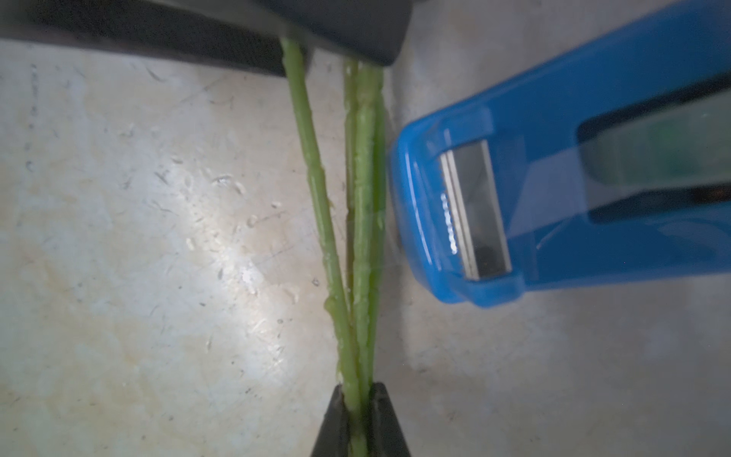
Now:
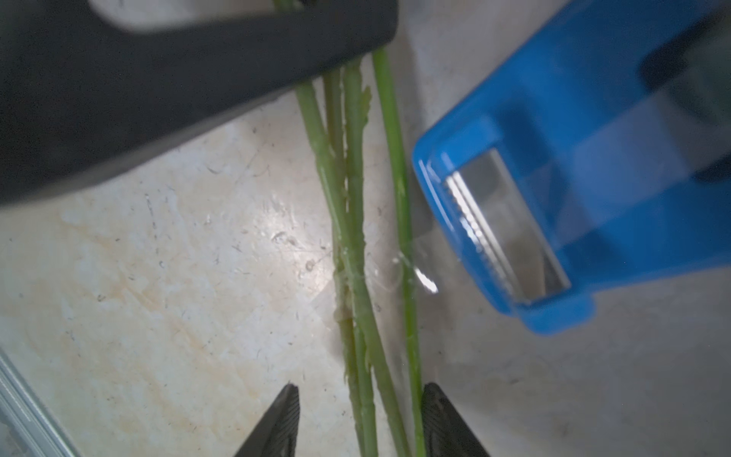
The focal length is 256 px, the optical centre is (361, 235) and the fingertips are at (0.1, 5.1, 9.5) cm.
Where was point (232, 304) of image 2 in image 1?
[134, 243]
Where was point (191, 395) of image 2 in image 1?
[24, 354]
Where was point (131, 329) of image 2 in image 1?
out of view
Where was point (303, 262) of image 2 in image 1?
[245, 216]
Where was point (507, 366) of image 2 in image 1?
[420, 356]
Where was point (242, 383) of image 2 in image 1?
[118, 345]
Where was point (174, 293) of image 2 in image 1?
[41, 209]
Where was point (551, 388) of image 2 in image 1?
[450, 380]
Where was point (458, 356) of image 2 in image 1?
[381, 342]
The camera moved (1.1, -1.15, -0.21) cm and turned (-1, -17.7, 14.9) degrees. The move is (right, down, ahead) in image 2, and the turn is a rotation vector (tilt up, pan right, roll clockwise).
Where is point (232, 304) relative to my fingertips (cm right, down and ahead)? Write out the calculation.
Same point in image 1: (134, 243)
Lens distortion: small, but non-square pixels can throw off triangulation
Depth ~ 12.3 cm
Right of the camera ~ -6.2 cm
Down from the camera ~ 3.1 cm
From the fingertips = (right, down, depth) - fingertips = (-6.2, 3.1, 12.3) - (0.1, 5.1, 9.5) = (-6.3, -2.0, 2.8) cm
Between the fingers? no
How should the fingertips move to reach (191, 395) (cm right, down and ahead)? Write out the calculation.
Same point in image 1: (24, 354)
Lens distortion: small, but non-square pixels can throw off triangulation
Depth ~ 14.8 cm
Right of the camera ~ -9.9 cm
Down from the camera ~ 8.6 cm
From the fingertips = (right, down, depth) - fingertips = (-9.9, 8.6, 14.8) - (0.1, 5.1, 9.5) = (-10.0, 3.5, 5.3) cm
Between the fingers? no
